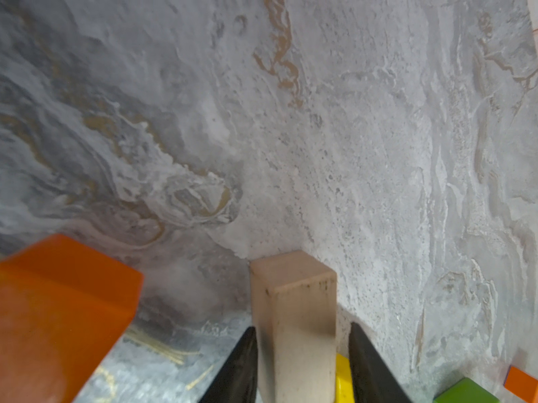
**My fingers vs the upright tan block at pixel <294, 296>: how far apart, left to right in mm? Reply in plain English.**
Looks like 3 mm left.

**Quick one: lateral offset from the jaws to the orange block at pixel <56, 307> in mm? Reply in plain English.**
59 mm left or so.

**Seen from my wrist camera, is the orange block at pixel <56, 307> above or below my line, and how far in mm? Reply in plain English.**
A correction of 43 mm up.

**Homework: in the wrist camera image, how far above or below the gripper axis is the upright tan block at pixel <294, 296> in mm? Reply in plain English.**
Jog 22 mm up.

